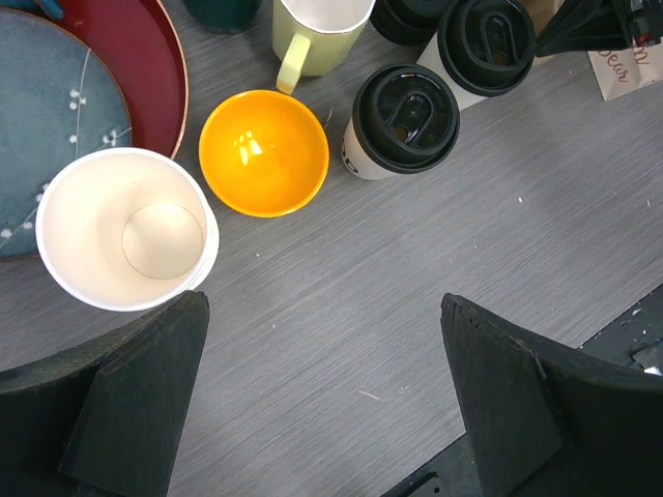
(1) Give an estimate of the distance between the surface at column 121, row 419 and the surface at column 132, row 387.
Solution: 0.3in
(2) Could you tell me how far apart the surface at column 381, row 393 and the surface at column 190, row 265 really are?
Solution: 9.6in
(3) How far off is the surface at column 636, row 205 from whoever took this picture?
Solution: 20.0in
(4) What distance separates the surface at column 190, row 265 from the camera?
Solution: 12.6in
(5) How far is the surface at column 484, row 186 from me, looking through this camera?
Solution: 18.2in
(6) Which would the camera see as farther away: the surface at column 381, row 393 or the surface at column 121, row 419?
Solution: the surface at column 381, row 393
